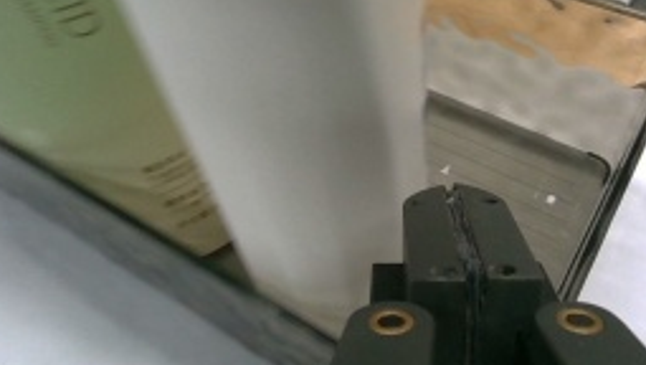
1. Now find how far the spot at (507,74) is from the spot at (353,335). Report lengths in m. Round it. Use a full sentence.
The distance from the spot at (353,335) to the spot at (507,74) is 0.19 m.
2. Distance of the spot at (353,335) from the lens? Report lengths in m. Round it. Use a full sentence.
The z-distance from the camera to the spot at (353,335) is 0.07 m.
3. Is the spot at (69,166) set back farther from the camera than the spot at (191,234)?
No
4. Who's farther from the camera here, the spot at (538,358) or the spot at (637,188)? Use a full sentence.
Seen from the camera, of the spot at (538,358) and the spot at (637,188) the further one is the spot at (637,188).
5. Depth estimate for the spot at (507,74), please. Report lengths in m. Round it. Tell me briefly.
The spot at (507,74) is at a depth of 0.23 m.
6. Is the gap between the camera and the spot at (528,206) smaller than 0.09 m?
No
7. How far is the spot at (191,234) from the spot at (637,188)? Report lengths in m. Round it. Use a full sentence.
The spot at (637,188) lies at a distance from the spot at (191,234) of about 0.18 m.
